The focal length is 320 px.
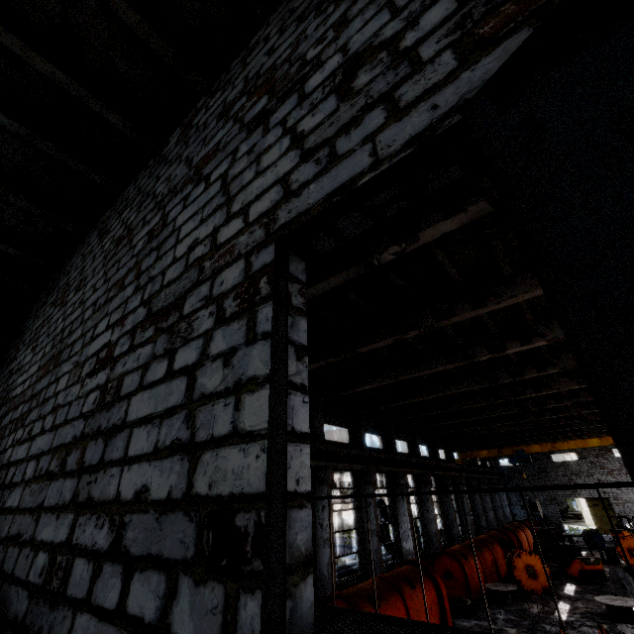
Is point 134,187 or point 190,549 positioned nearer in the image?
point 190,549

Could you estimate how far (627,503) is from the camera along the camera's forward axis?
120 ft

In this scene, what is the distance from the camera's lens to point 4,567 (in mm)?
2902

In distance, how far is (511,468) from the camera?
146 ft

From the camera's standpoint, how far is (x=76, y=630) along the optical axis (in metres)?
1.82

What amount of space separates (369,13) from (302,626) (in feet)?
12.1

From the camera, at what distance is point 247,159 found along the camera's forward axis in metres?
2.83

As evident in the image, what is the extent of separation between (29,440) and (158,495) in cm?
353

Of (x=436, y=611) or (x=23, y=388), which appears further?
(x=436, y=611)

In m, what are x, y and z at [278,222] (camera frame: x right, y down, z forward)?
(-0.25, -0.62, 2.07)

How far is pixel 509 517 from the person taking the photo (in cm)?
4225

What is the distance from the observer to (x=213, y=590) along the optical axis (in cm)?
131

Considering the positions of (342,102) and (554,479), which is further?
(554,479)

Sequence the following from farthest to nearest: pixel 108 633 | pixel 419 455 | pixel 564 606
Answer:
pixel 419 455
pixel 564 606
pixel 108 633

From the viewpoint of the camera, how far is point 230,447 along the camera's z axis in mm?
1566

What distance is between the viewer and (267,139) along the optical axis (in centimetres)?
270

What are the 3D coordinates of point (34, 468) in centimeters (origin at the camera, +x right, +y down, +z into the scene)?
(-306, 164, 343)

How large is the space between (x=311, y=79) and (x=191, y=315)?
2133 millimetres

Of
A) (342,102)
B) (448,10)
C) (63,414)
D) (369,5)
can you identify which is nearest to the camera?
(448,10)

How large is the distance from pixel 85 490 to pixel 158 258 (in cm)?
220

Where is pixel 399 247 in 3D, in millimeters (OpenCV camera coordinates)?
(1953, -1649, 7484)

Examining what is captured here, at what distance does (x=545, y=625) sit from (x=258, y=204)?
68.0 feet

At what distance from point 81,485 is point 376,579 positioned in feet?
46.7
